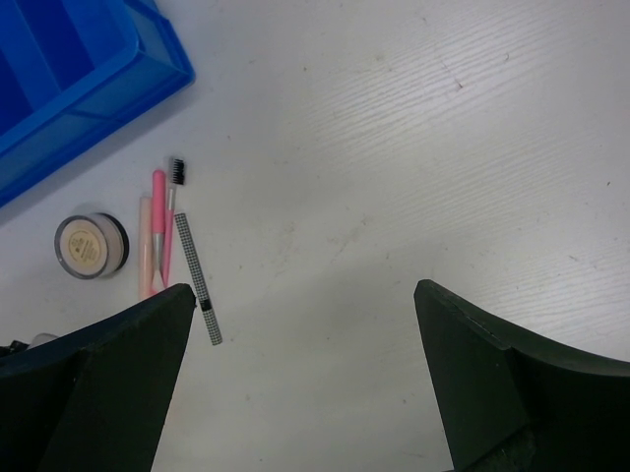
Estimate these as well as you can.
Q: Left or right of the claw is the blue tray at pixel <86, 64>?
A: The blue tray at pixel <86, 64>? left.
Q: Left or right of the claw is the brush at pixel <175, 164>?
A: The brush at pixel <175, 164>? left.
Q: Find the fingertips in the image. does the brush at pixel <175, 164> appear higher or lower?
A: The brush at pixel <175, 164> is higher in the image.
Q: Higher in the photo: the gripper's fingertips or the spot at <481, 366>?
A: In the photo, the gripper's fingertips appear higher than the spot at <481, 366>.
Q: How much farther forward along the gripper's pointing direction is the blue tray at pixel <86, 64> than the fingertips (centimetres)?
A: 25.6 cm in the pointing direction.
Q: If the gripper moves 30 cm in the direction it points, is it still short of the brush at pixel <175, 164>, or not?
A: no
